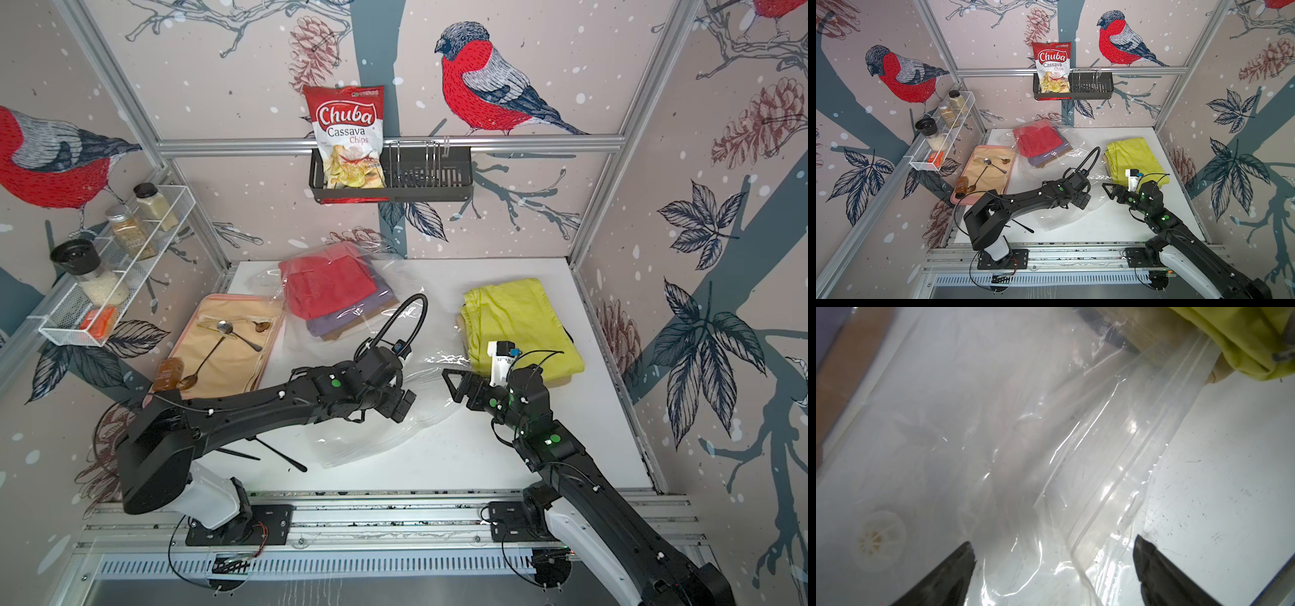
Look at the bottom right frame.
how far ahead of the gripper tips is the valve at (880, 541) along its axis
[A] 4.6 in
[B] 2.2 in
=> B
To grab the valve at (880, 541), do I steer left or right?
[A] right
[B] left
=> B
